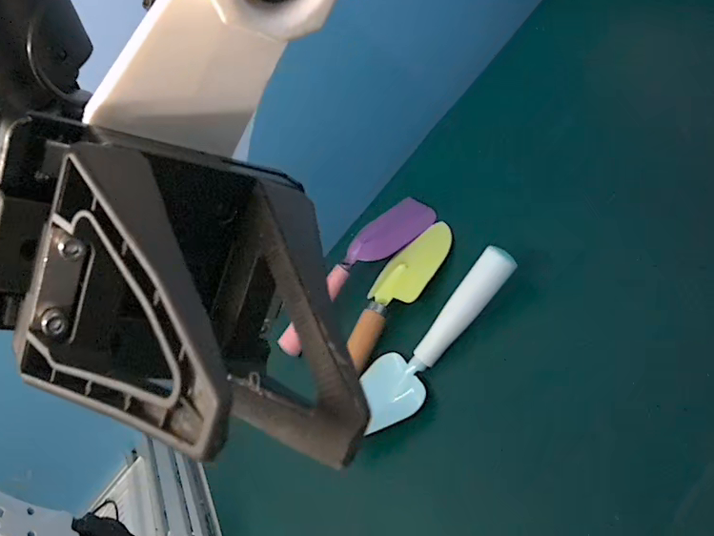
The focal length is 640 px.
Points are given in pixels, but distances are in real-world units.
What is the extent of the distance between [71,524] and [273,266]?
419 mm

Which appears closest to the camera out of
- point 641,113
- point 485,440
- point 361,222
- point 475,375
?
point 485,440

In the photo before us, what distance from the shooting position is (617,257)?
1.688 ft

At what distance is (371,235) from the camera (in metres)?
0.706

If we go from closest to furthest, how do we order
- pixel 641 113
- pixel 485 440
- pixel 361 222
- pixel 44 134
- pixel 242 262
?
pixel 44 134 → pixel 242 262 → pixel 485 440 → pixel 641 113 → pixel 361 222

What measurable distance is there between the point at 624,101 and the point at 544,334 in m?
0.214

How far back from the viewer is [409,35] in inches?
30.59

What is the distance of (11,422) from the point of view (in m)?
0.742

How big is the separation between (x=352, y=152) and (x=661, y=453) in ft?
1.557

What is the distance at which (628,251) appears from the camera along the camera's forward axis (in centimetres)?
51.0

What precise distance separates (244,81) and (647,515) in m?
0.331

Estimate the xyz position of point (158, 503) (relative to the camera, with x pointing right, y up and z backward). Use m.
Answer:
(-0.227, -0.251, -0.707)

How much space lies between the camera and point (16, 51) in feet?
0.679

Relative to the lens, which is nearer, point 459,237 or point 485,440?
point 485,440

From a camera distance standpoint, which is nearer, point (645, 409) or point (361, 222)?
point (645, 409)

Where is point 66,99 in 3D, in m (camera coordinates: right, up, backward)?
(-0.107, 0.059, -0.218)

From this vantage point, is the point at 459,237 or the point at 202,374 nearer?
the point at 202,374

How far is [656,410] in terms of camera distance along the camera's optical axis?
1.411ft

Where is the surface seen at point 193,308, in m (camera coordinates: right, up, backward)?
(-0.038, -0.008, -0.143)

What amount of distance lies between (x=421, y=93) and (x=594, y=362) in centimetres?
41.8

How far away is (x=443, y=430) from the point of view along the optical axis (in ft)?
1.696

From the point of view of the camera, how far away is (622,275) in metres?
0.501

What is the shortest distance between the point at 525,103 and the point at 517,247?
7.02 inches
